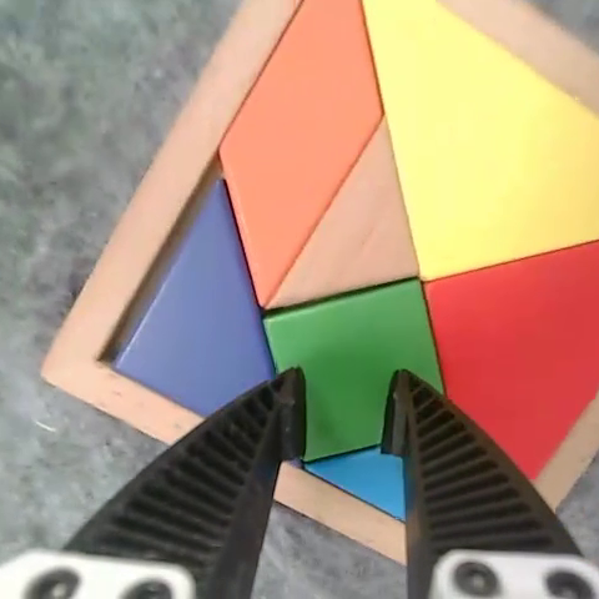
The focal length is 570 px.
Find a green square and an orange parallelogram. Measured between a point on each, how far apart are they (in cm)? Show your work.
Green square: at (348, 356), depth ≈ 12.8 cm
Orange parallelogram: at (305, 139), depth ≈ 12.0 cm
Difference in the image plane ≈ 4.8 cm
Depth difference = 12.8 − 12.0 = 0.8 cm
Straight-line distance = √(difference in the image plane² + depth difference²) = √(4.8² + 0.8²) = 4.9 cm
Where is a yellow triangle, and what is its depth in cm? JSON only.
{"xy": [498, 150], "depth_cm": 12.1}
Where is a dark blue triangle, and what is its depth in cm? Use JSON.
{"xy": [192, 325], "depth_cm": 12.9}
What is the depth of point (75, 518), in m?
0.141
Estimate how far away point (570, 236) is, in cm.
12.5
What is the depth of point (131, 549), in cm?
7.9
